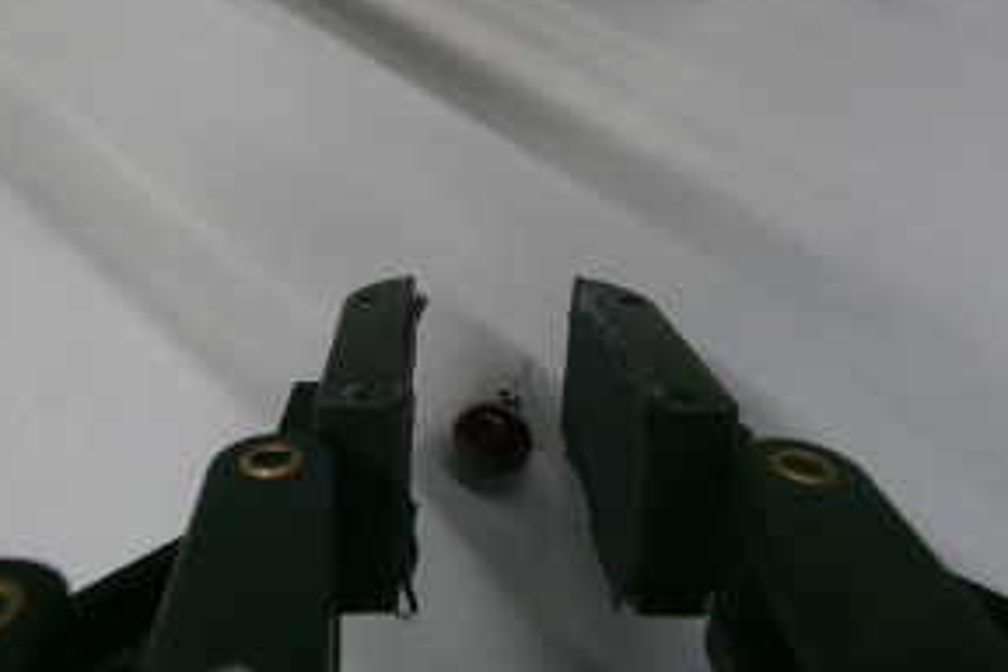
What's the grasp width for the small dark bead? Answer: Approximately 1.1 centimetres
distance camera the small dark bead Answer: Approximately 11.1 centimetres
